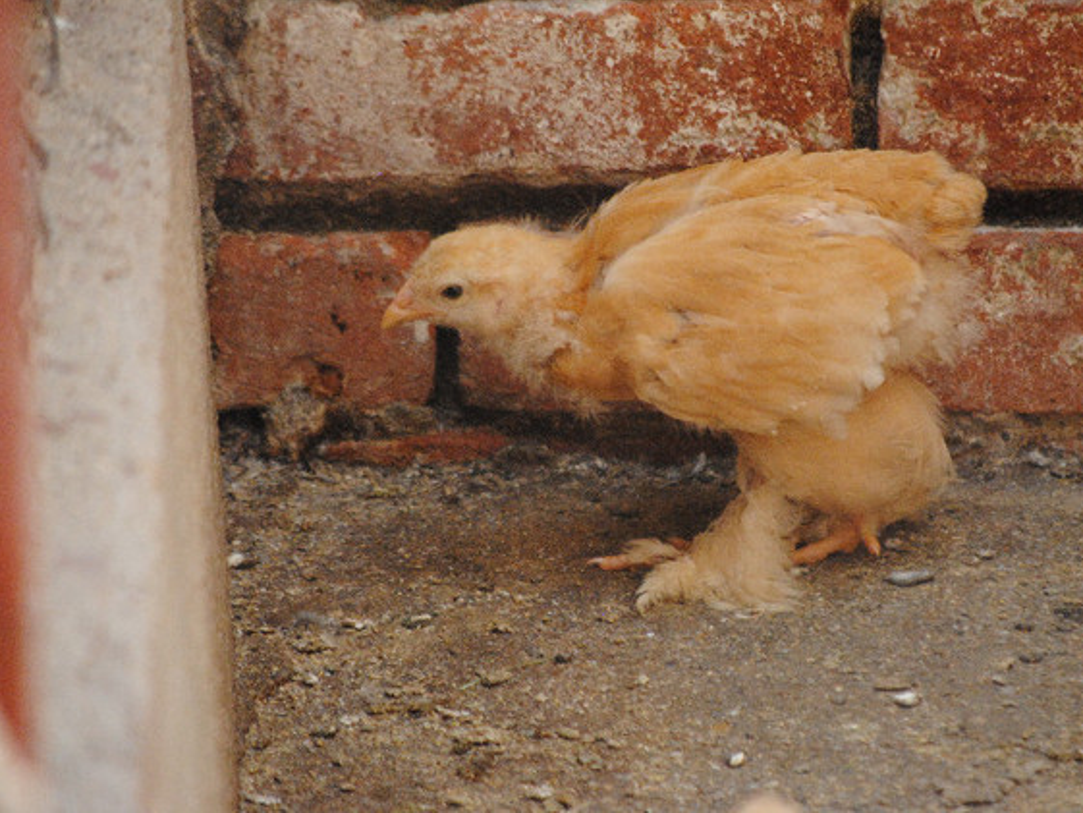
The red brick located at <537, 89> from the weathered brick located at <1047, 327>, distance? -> It comes to 160mm.
